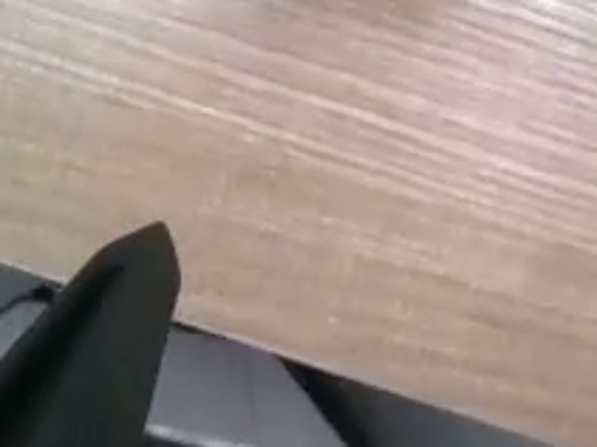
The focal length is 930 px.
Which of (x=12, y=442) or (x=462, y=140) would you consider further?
(x=462, y=140)

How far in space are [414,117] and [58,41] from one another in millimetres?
116

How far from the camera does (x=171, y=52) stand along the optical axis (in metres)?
0.306

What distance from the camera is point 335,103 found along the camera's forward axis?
0.969 feet

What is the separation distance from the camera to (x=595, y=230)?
0.279 meters

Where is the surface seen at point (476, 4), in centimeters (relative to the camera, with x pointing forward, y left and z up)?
(28.6, -5.6, 6.8)

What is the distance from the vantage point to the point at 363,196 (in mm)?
293

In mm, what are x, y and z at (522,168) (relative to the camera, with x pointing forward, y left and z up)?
(284, -71, 17)

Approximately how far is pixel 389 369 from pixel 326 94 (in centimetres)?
8.9

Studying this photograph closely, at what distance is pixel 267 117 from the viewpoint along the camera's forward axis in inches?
11.79

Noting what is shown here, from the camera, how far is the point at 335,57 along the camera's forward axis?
295mm

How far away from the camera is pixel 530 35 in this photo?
0.928 ft

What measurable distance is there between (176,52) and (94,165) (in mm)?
45

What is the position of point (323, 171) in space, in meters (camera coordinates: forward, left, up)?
(0.296, -0.010, 0.016)

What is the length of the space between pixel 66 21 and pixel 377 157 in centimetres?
10.8

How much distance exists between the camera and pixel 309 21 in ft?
0.974

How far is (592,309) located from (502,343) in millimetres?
31

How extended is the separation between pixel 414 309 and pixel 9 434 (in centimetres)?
20.9

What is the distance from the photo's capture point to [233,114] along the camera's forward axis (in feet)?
0.990
